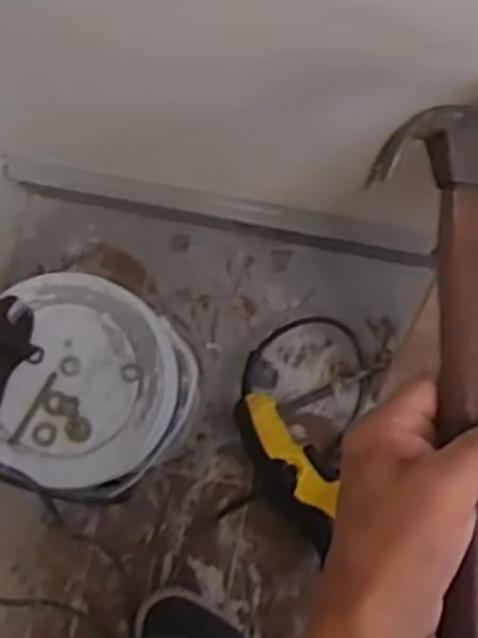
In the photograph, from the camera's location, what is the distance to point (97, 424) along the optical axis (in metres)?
0.699

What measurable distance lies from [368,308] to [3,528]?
1.370ft

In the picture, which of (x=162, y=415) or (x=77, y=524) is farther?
(x=77, y=524)

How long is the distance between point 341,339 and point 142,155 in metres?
0.262

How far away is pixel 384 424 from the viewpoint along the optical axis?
0.398 m

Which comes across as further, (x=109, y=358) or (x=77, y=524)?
(x=77, y=524)

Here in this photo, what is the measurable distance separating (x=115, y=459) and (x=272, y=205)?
0.914 feet

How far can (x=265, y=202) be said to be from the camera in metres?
0.827

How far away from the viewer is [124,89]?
2.245 feet

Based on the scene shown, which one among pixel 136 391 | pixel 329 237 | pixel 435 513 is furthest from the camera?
pixel 329 237

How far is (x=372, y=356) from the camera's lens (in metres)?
0.888

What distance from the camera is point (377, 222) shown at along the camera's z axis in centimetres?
83.0

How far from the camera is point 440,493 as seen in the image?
36.7cm

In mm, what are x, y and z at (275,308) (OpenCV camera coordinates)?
(37, -10, 906)

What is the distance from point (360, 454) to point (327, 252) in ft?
1.626

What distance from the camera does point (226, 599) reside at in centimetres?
86.9

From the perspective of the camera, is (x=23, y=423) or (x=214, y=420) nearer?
(x=23, y=423)

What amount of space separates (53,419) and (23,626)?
0.289 meters

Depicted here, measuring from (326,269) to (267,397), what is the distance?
5.41 inches

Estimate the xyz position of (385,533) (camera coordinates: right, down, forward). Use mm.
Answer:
(61, 89, 367)

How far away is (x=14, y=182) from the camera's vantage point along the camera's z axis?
2.858 feet

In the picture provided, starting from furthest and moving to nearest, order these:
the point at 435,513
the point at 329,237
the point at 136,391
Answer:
1. the point at 329,237
2. the point at 136,391
3. the point at 435,513

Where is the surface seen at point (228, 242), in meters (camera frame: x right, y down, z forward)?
(-0.010, -0.074, 0.890)
